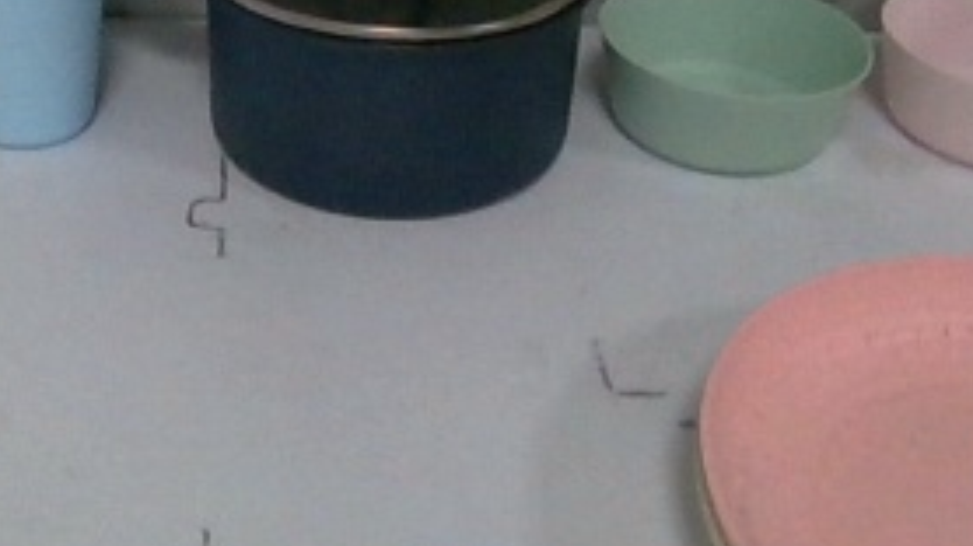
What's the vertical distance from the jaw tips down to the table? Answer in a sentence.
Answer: I'd estimate 261 mm.
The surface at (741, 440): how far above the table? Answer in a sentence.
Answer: It's 25 mm up.
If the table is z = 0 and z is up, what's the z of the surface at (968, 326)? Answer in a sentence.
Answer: Its height is 22 mm.
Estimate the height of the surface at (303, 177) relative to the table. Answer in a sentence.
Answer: It's 15 mm up.
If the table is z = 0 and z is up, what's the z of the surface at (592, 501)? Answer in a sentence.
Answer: It's 0 mm up.
